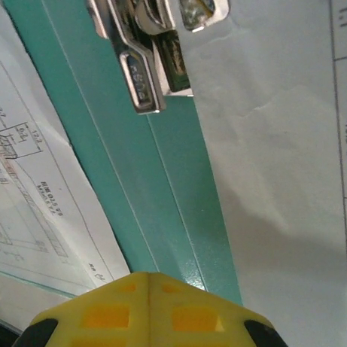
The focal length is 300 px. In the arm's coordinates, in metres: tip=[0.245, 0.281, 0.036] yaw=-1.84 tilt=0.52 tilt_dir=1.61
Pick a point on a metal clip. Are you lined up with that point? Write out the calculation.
Metal clip: pixel (141, 45)
Where the gripper would land: (178, 241)
Gap right in the picture ≈ -0.010 m
Gap up in the picture ≈ 0.068 m
Picture right, in the arm's axes = (cos(yaw), sin(yaw)) = (cos(-1.84), sin(-1.84)) = (-0.266, -0.964)
Picture up, in the arm's axes = (-sin(yaw), cos(yaw)) = (0.964, -0.266)
Move = gap right * picture right + gap up * picture up = -0.010 * (-0.266, -0.964) + 0.068 * (0.964, -0.266) = (0.068, -0.008) m
Goal = tip + move = (0.245, 0.281) + (0.068, -0.008) = (0.313, 0.273) m
Length of the move = sqrt(0.068^2 + (-0.008)^2) = 0.068 m
Lined up (within 0.02 m)? 0.068 >= 0.02, so no
